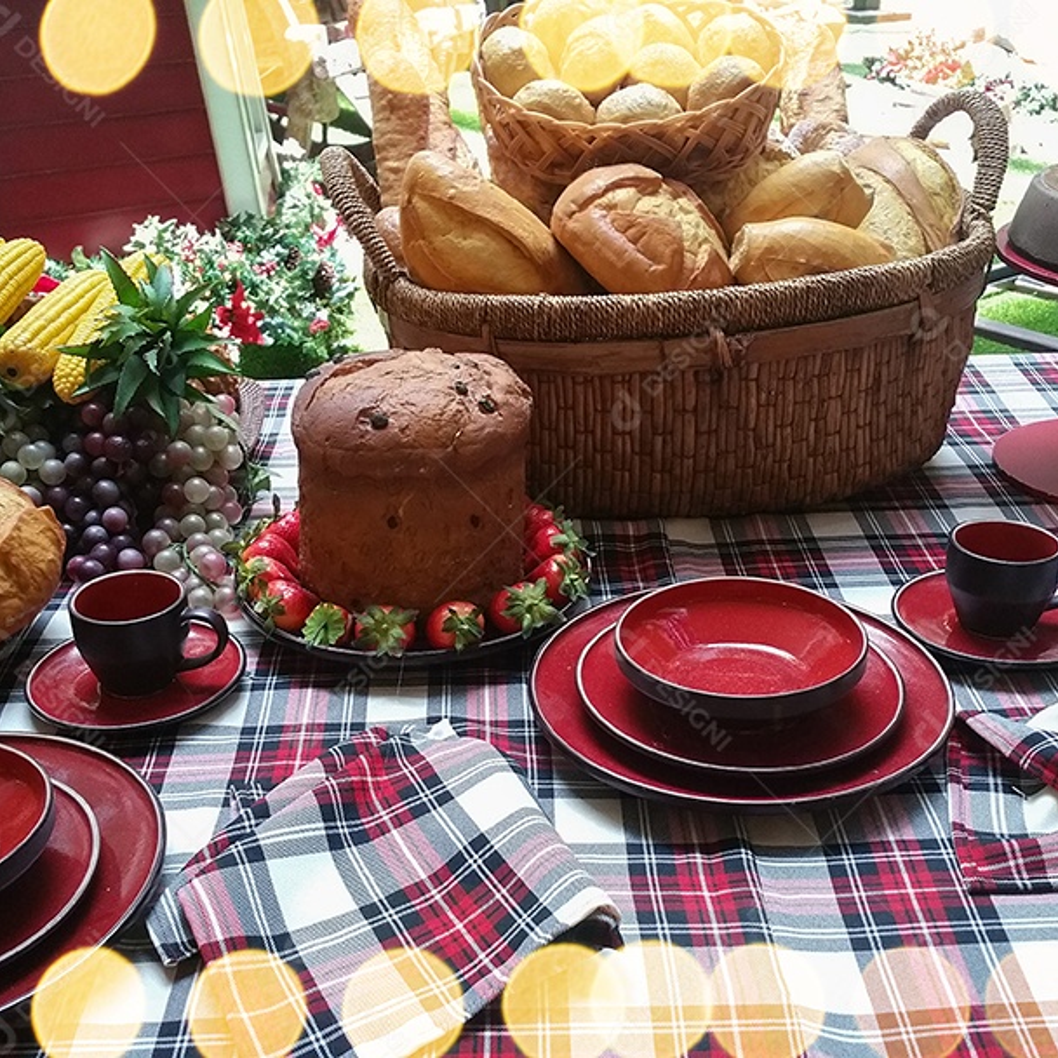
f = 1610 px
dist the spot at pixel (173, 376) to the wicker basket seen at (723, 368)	41.8 cm.
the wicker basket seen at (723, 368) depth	123.6 cm.
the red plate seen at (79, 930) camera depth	82.2 cm.
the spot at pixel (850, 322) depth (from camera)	124.8 cm.
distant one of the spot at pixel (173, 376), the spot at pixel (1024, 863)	The spot at pixel (173, 376).
